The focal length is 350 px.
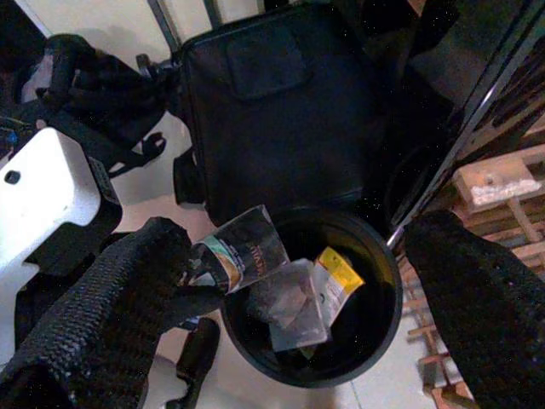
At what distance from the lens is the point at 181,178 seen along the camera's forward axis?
76.9cm

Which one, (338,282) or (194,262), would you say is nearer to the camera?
(194,262)

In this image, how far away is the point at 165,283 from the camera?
88mm

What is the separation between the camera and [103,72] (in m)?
0.703

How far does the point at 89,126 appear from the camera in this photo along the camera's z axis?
68.1 centimetres

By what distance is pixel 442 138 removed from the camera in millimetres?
269

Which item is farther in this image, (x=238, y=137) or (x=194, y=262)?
(x=238, y=137)

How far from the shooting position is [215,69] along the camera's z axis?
64.4 centimetres

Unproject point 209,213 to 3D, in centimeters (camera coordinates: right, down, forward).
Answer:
(-9.7, 2.1, 53.5)

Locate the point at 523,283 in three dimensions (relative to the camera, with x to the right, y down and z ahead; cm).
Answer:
(4.8, 1.6, 6.6)

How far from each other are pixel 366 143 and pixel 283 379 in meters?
0.349

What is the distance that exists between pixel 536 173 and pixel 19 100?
2.876ft

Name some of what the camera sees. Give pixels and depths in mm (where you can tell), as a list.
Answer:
- black rubbish bin (375, 336): 448 mm
- clear wrapper (289, 308)
- yellow packet (339, 281): 555 mm

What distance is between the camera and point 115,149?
73.3cm

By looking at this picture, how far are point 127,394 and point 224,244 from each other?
0.164 metres

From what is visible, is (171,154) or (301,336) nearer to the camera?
(301,336)

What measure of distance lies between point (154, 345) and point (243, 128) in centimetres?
52.4

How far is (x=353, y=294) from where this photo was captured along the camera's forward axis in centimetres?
55.0
